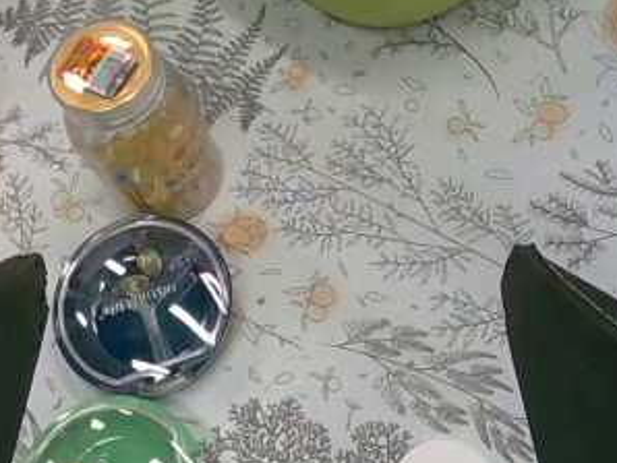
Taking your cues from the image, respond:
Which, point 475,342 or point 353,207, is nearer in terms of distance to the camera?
point 475,342

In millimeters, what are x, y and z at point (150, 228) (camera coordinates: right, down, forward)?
(-66, -2, 341)

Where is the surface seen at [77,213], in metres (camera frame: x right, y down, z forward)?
(-0.105, -0.008, 0.366)

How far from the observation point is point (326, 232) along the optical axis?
352 millimetres

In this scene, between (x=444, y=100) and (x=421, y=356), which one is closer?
(x=421, y=356)

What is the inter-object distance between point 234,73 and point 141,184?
0.297ft

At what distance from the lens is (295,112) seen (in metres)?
0.37

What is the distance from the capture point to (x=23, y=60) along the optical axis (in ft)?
1.31

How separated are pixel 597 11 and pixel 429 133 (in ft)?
0.33

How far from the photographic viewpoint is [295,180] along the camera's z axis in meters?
0.36

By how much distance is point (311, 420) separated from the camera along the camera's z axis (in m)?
0.33

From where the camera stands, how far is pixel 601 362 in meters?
0.11

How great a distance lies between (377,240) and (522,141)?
78 millimetres

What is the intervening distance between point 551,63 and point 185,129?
174mm

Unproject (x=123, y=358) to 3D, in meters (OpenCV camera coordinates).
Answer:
(-0.073, 0.050, 0.322)

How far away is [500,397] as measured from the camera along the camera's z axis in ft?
1.05

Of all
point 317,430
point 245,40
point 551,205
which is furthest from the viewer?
point 245,40

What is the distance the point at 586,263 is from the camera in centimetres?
33.6

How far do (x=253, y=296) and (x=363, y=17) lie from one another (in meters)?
0.13

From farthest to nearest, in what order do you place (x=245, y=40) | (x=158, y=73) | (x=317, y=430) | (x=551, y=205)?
(x=245, y=40), (x=551, y=205), (x=317, y=430), (x=158, y=73)

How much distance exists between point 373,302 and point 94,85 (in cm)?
14.3

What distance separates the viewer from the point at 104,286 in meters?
0.33
